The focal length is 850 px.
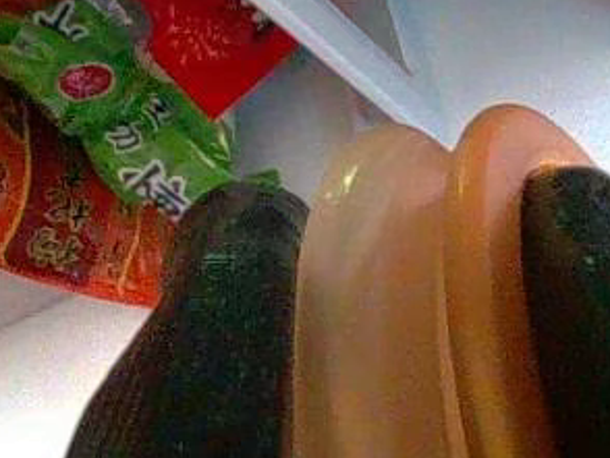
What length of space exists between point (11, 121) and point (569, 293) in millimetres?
405

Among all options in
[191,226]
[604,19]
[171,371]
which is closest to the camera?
[171,371]

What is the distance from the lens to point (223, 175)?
0.431m

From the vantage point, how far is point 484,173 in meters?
0.086

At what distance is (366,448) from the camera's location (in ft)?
0.234

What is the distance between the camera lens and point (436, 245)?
8.1cm

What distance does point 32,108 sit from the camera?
0.444 meters

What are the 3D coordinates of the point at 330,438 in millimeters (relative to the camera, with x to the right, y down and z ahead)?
(2, 18, 73)

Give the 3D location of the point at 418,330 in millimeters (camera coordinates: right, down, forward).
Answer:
(10, 9, 75)

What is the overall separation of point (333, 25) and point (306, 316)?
0.320 m

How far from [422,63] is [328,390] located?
0.426m

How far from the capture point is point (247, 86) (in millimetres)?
423

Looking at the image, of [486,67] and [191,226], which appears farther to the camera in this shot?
[486,67]

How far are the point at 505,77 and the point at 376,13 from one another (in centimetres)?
8.1

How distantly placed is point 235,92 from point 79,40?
7.8 cm

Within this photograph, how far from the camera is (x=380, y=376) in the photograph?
0.074 m

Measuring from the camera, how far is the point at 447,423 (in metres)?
0.069

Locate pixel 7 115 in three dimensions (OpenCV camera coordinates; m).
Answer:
(-0.150, -0.058, 0.427)

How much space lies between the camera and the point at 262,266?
7.5 centimetres

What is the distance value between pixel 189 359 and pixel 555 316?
30mm

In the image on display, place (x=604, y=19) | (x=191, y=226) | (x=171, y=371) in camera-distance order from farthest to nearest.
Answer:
(x=604, y=19)
(x=191, y=226)
(x=171, y=371)

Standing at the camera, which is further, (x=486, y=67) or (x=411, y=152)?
(x=486, y=67)
